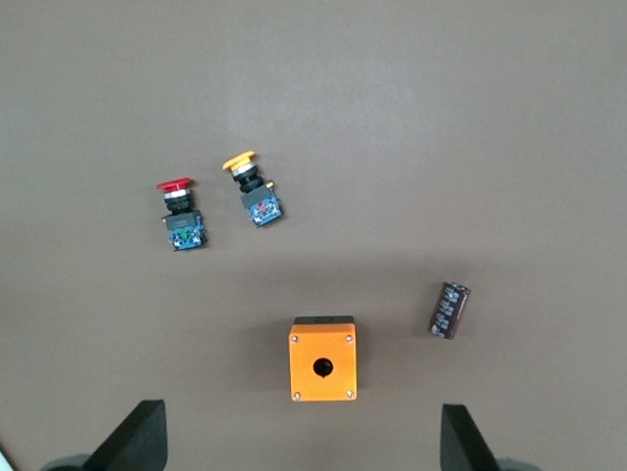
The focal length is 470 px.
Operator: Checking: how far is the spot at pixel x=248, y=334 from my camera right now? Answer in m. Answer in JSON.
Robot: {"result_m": 0.572}
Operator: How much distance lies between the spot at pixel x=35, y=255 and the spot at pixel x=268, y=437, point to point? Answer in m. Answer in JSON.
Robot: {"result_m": 0.359}
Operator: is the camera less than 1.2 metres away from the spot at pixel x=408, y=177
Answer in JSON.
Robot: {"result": true}
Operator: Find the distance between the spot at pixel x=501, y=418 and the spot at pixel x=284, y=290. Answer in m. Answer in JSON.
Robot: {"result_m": 0.314}
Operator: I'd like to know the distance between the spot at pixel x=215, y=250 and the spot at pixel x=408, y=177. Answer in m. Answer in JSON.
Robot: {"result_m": 0.241}
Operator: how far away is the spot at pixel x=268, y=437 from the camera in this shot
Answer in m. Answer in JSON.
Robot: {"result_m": 0.589}
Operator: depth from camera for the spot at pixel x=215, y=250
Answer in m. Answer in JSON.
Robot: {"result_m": 0.561}
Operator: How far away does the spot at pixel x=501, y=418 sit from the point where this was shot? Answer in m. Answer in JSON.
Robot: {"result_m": 0.567}
